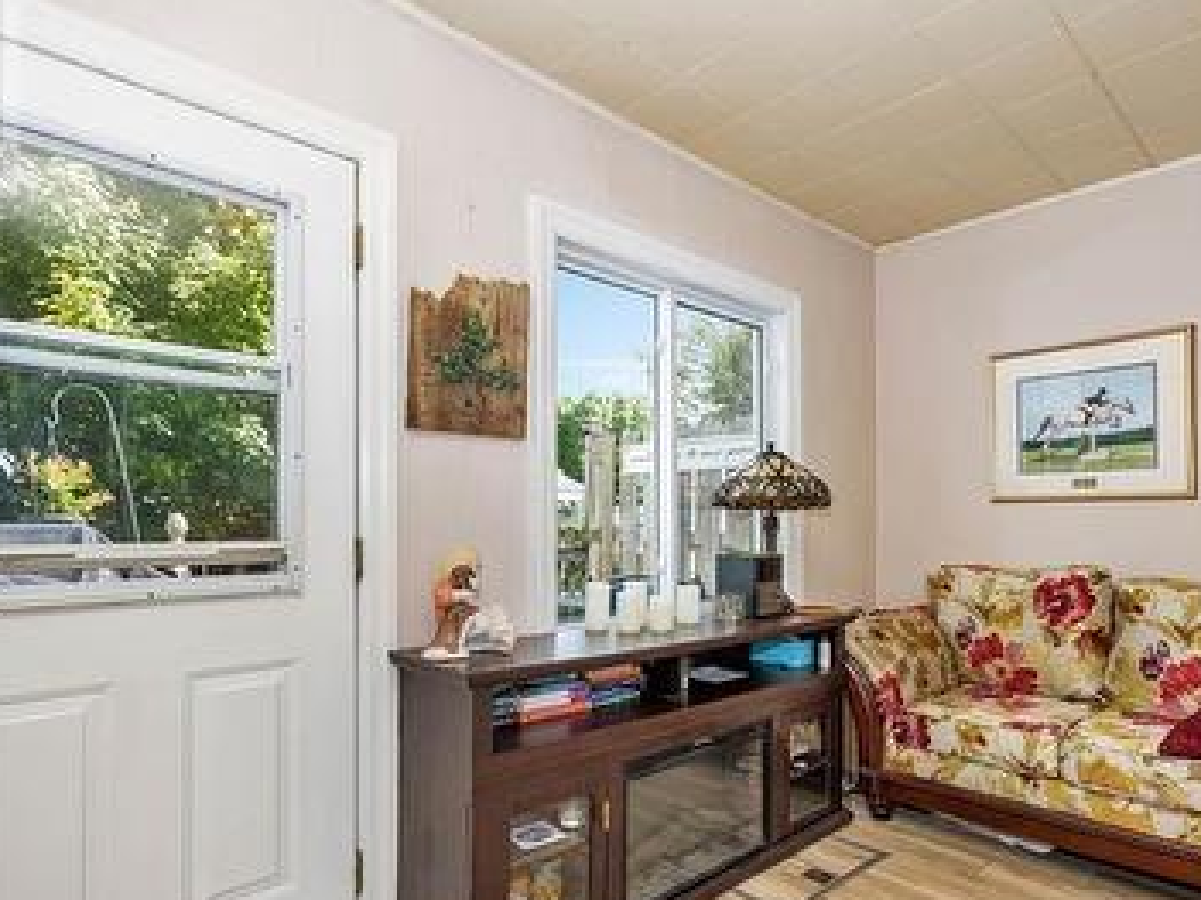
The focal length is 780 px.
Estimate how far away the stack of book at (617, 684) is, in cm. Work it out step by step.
Opposite edges: (588, 692), (643, 681)
Physical size ≈ 17.0 cm
Size in pixels = √((643 - 588)² + (692 - 681)²) = 56 px
Distance = focal length × physical size / size in pixels = 780 × 17.0 / 56 = 236.8 cm
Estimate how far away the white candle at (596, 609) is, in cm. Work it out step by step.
Opposite edges: (598, 580), (597, 631)
Physical size ≈ 16.6 cm
Size in pixels = √((598 - 597)² + (631 - 580)²) = 51 px
Distance = focal length × physical size / size in pixels = 780 × 16.6 / 51 = 253.9 cm
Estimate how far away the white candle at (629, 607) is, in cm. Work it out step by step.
Opposite edges: (630, 580), (630, 634)
Physical size ≈ 17.4 cm
Size in pixels = 634 - 580 = 54 px
Distance = focal length × physical size / size in pixels = 780 × 17.4 / 54 = 251.3 cm
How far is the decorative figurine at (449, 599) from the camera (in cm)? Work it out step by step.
Opposite edges: (460, 551), (449, 658)
Physical size ≈ 27.5 cm
Size in pixels = √((460 - 449)² + (658 - 551)²) = 108 px
Distance = focal length × physical size / size in pixels = 780 × 27.5 / 108 = 198.6 cm
